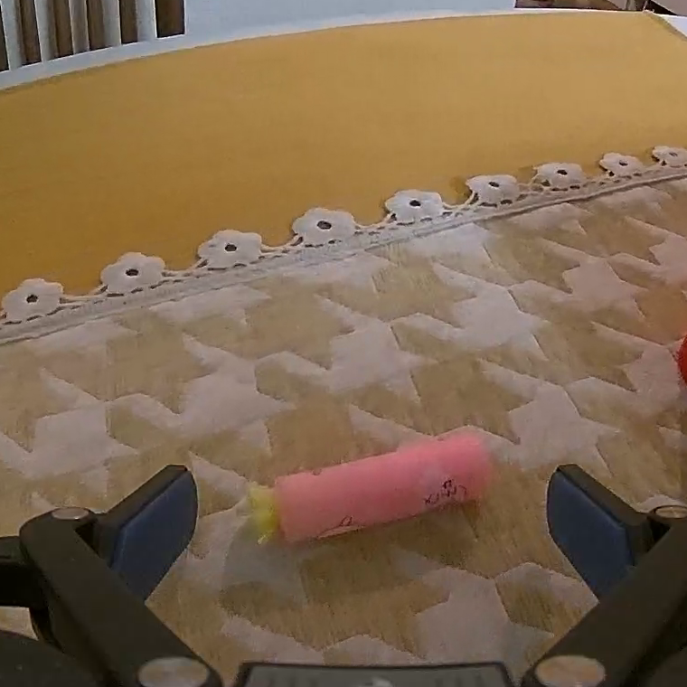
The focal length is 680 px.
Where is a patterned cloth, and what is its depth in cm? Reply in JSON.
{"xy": [538, 329], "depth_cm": 21.6}
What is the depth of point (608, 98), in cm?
33.9
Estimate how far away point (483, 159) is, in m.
0.283
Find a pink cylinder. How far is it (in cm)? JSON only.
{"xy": [437, 472], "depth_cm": 16.1}
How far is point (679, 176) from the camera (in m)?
0.289
